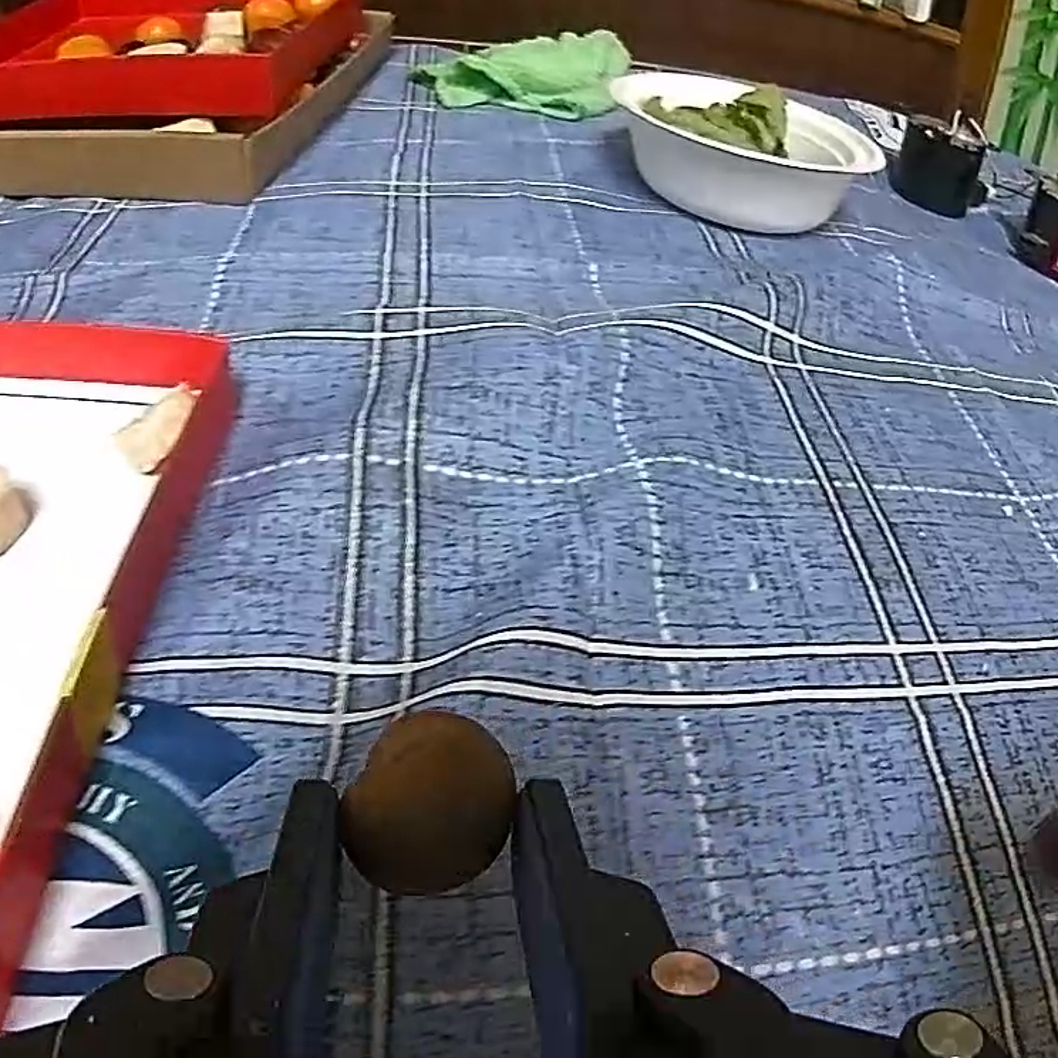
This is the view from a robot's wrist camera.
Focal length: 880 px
To put the round printed emblem at the brown cardboard tray @ (121, 157), which way in the frame must it move? Answer with up or down. Answer: Up
From the camera's view, to reach the round brown fruit @ (427, 818), which way must the brown cardboard tray @ (121, 157) travel horizontally? Answer: Right
To get to the round printed emblem in this view, which way must the round brown fruit @ (427, 818) slide, left or right? Answer: Left
Given that the brown cardboard tray @ (121, 157) won't move, must the green cloth @ (525, 68) go left or right to reach it? Answer: Left
Against the round printed emblem, is the green cloth @ (525, 68) down or up in the picture? Answer: Up
Toward the round printed emblem: does the green cloth @ (525, 68) go closer to the camera or farther from the camera? Answer: Closer
With respect to the round printed emblem, where is the round brown fruit @ (427, 818) in depth from the camera: closer or farther? Answer: Closer
